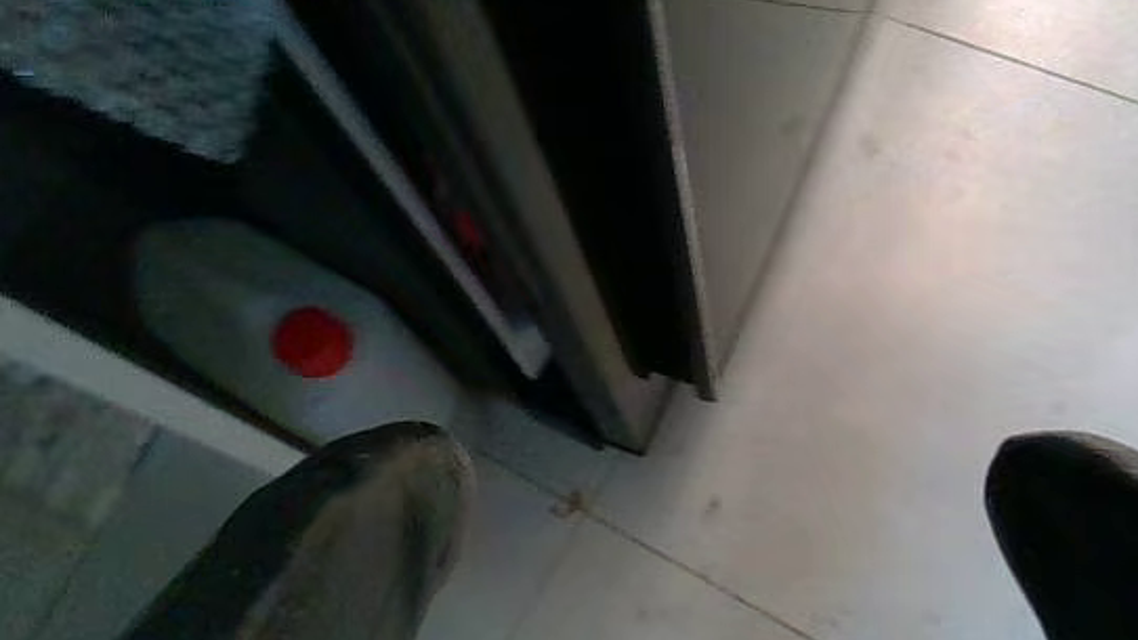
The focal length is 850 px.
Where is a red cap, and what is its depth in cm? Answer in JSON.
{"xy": [294, 349], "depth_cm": 49.7}
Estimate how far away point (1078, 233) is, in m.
0.711
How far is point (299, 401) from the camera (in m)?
0.503
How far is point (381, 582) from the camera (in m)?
0.080
